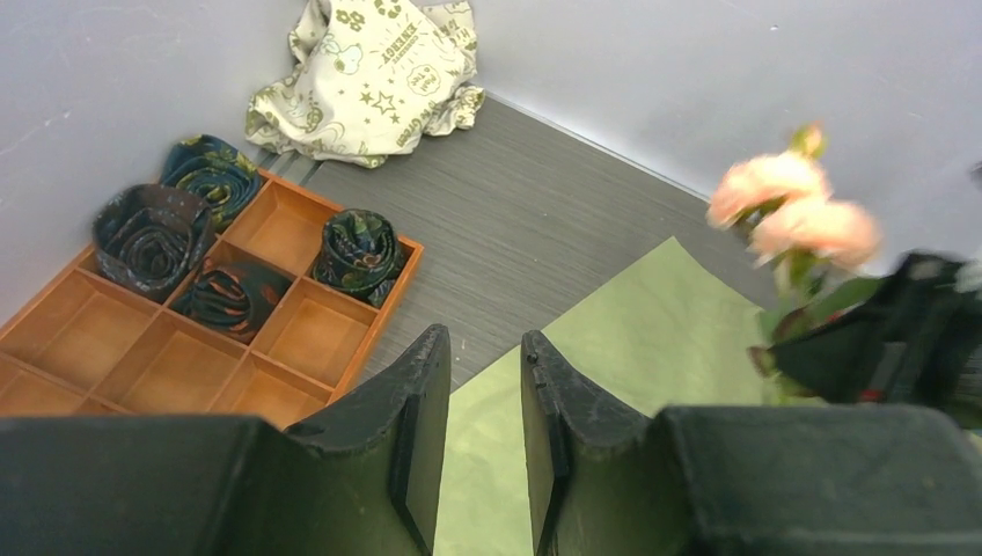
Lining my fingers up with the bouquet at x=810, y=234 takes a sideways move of 212 mm to the right.
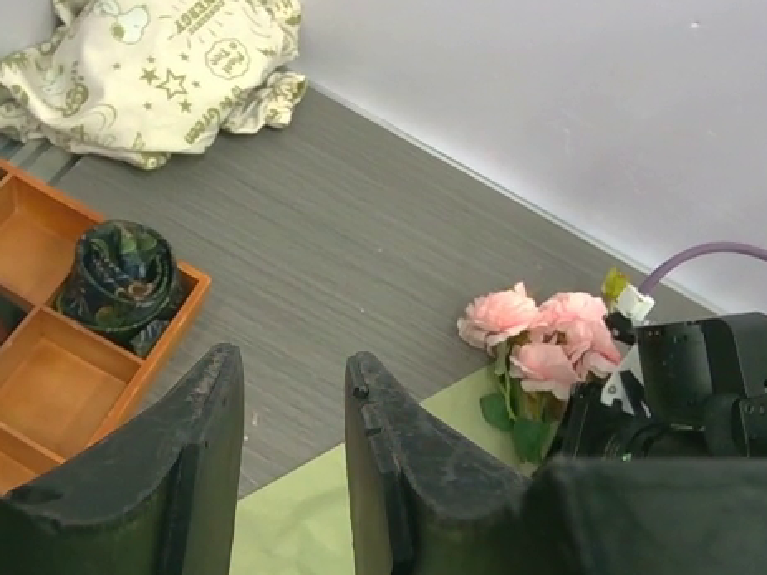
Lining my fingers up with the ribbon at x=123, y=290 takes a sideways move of 117 mm to the left.
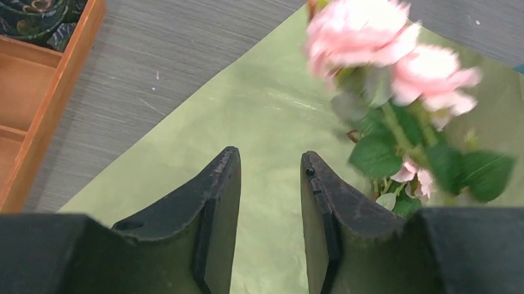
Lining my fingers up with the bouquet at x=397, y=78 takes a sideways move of 76 mm to the right.
